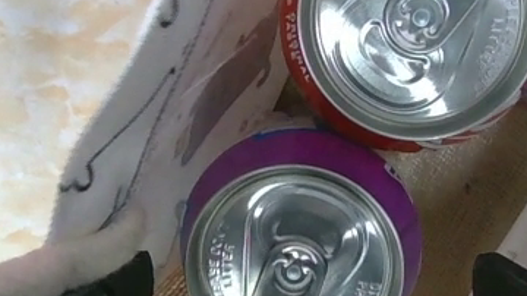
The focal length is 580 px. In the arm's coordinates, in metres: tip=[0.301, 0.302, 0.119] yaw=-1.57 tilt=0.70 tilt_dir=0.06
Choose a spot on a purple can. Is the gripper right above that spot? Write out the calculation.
Purple can: pixel (303, 238)
Where the gripper would land: (313, 263)
Offset right in the image ≈ -0.001 m
Offset up in the image ≈ 0.009 m
Image right, in the arm's axes = (cos(yaw), sin(yaw)) = (cos(-1.57), sin(-1.57)) = (0.001, -1.000)
Image up, in the arm's axes = (-sin(yaw), cos(yaw)) = (1.000, 0.001)
Move = offset right × image right + offset up × image up = -0.001 × (0.001, -1.000) + 0.009 × (1.000, 0.001) = (0.009, 0.001) m
Goal = tip + move = (0.301, 0.302) + (0.009, 0.001) = (0.310, 0.303) m
Length of the move = √(0.009² + 0.001²) = 0.009 m
Lined up (within 0.02 m)? 0.009 < 0.02, so yes
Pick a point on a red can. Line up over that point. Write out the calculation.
Red can: pixel (413, 3)
Where the gripper would land: (313, 263)
Offset right in the image ≈ 0.022 m
Offset up in the image ≈ 0.063 m
Image right, in the arm's axes = (cos(yaw), sin(yaw)) = (cos(-1.57), sin(-1.57)) = (0.001, -1.000)
Image up, in the arm's axes = (-sin(yaw), cos(yaw)) = (1.000, 0.001)
Move = offset right × image right + offset up × image up = 0.022 × (0.001, -1.000) + 0.063 × (1.000, 0.001) = (0.063, -0.022) m
Goal = tip + move = (0.301, 0.302) + (0.063, -0.022) = (0.364, 0.280) m
Length of the move = √(0.063² + (-0.022)²) = 0.067 m
Lined up before moving (within 0.02 m)? 0.067 ≥ 0.02, so no
